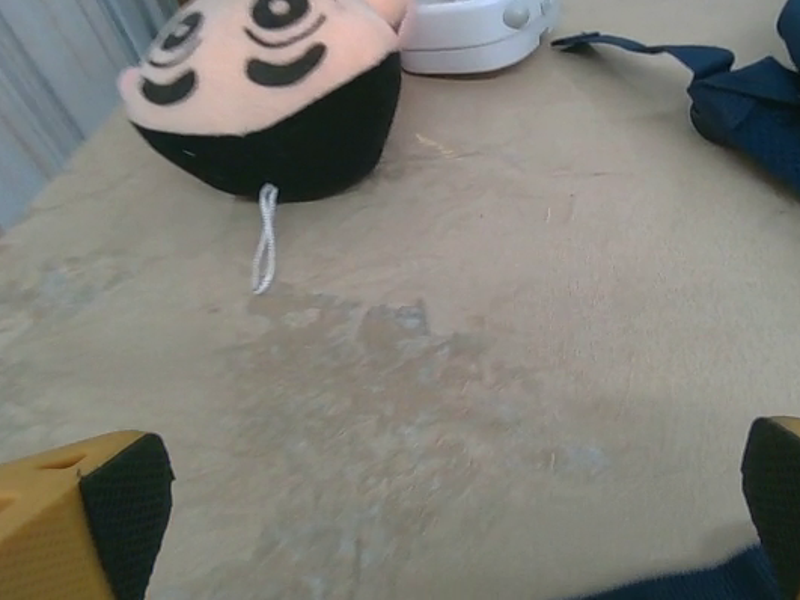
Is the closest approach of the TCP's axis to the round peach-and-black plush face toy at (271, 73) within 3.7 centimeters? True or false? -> False
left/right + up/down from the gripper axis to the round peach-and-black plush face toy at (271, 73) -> To line the gripper up with the round peach-and-black plush face toy at (271, 73) in its own frame, it should move 6.7 centimeters left and 3.0 centimeters up.
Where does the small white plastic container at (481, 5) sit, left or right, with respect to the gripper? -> For the small white plastic container at (481, 5), it's right.
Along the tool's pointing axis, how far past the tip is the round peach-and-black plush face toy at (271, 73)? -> I'd say 15.5 centimeters.
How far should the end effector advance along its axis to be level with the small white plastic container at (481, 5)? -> Around 25.6 centimeters forward.
